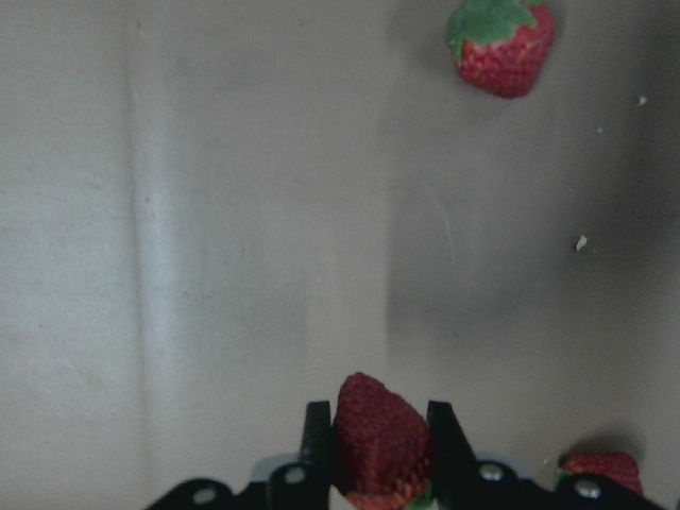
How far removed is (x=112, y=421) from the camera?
20.3 cm

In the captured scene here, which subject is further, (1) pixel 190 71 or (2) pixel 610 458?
(2) pixel 610 458

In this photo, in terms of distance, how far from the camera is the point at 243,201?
18.2cm

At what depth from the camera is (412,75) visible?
0.567ft

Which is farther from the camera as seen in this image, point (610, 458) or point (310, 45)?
point (610, 458)

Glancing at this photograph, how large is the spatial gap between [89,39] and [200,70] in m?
0.038

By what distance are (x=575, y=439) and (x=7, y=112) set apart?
25.6 centimetres

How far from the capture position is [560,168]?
182 mm

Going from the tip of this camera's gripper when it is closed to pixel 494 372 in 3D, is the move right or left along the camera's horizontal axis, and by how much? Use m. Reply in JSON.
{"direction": "right", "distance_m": 0.051}

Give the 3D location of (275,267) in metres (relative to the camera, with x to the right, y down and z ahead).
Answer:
(-0.025, 0.004, 0.188)

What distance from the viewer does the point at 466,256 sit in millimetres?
190

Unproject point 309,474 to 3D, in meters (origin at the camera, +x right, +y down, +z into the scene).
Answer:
(-0.007, 0.050, 0.113)

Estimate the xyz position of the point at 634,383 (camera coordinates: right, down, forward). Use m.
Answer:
(0.123, 0.053, 0.206)

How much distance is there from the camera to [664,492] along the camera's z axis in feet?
0.724

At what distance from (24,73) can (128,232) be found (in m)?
0.063

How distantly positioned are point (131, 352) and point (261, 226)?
7.3cm

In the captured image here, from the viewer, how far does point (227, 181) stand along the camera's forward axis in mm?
180

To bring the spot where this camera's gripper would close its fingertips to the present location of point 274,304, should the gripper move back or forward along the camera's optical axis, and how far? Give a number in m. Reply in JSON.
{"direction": "forward", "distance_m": 0.032}

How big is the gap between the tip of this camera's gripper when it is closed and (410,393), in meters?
0.046

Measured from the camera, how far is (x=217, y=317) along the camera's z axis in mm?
193

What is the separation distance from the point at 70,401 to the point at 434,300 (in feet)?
0.500

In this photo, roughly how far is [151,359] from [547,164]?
17.0 cm

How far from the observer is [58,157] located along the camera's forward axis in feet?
0.576

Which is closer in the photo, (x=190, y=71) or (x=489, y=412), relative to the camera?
(x=190, y=71)

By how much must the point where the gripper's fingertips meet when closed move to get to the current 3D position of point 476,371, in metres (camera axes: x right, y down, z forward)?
(0.043, -0.011, 0.042)
